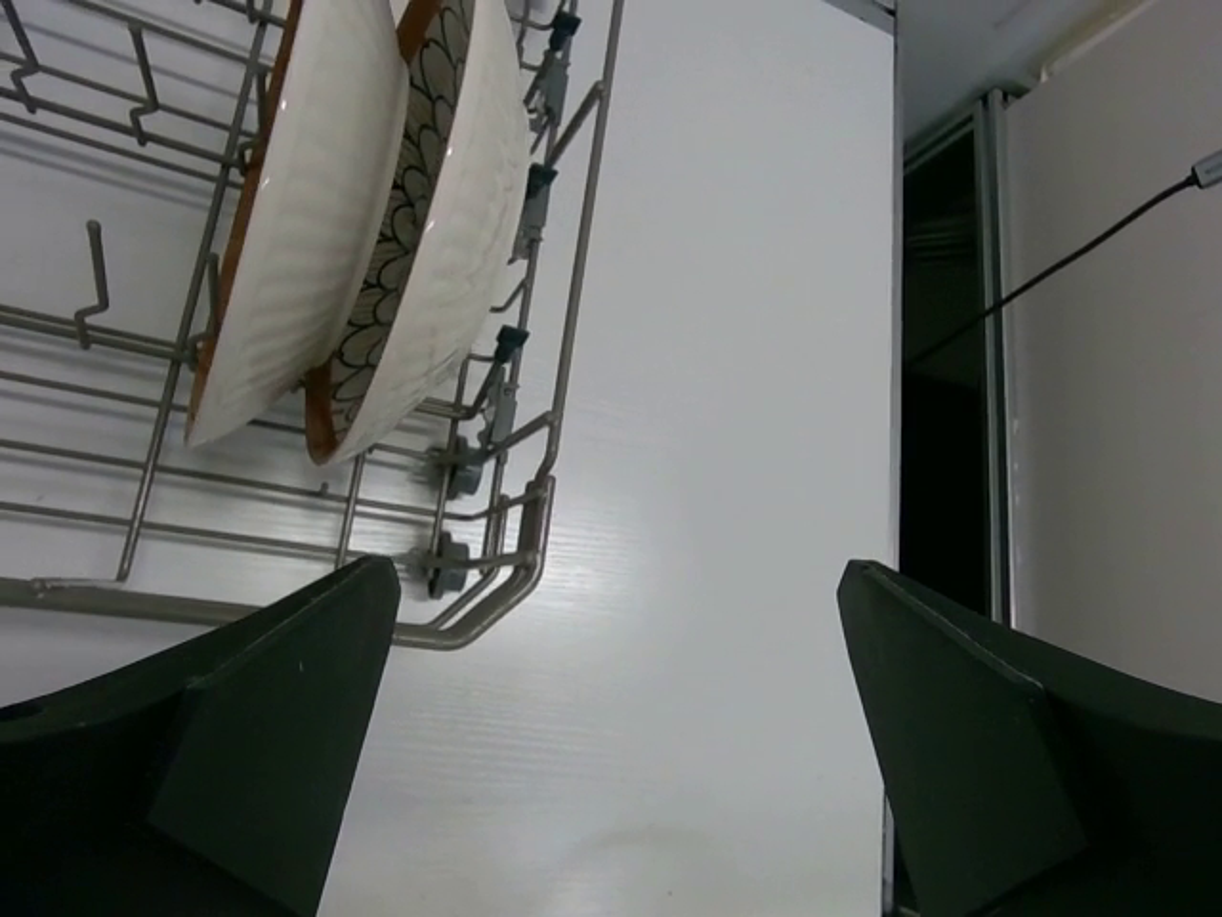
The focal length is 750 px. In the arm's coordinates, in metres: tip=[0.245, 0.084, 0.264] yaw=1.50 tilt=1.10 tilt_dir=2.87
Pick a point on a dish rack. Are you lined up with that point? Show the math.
Dish rack: at (430, 497)
Going straight down, the gripper lands at: (469, 602)
Error right in the image ≈ 0.000 m
Error up in the image ≈ 0.060 m
Image right, in the arm's axes = (cos(yaw), sin(yaw)) = (cos(1.50), sin(1.50)) = (0.071, 0.997)
Image up, in the arm's axes = (-sin(yaw), cos(yaw)) = (-0.997, 0.071)
Move = error right · image right + error up · image up = 0.000 · (0.071, 0.997) + 0.060 · (-0.997, 0.071) = (-0.060, 0.004) m
Target = tip + move = (0.245, 0.084) + (-0.060, 0.004) = (0.185, 0.088) m
Distance to move = √((-0.060)² + 0.004²) = 0.060 m
Lined up (within 0.02 m)? 0.060 ≥ 0.02, so no
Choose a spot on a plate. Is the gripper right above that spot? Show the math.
Plate: at (340, 109)
Going straight down, the gripper lands at: (469, 602)
Error right in the image ≈ -0.058 m
Error up in the image ≈ 0.132 m
Image right, in the arm's axes = (cos(yaw), sin(yaw)) = (cos(1.50), sin(1.50)) = (0.071, 0.997)
Image up, in the arm's axes = (-sin(yaw), cos(yaw)) = (-0.997, 0.071)
Move = error right · image right + error up · image up = -0.058 · (0.071, 0.997) + 0.132 · (-0.997, 0.071) = (-0.136, -0.048) m
Target = tip + move = (0.245, 0.084) + (-0.136, -0.048) = (0.109, 0.036) m
Distance to move = √((-0.136)² + (-0.048)²) = 0.144 m
Lined up (within 0.02 m)? 0.144 ≥ 0.02, so no
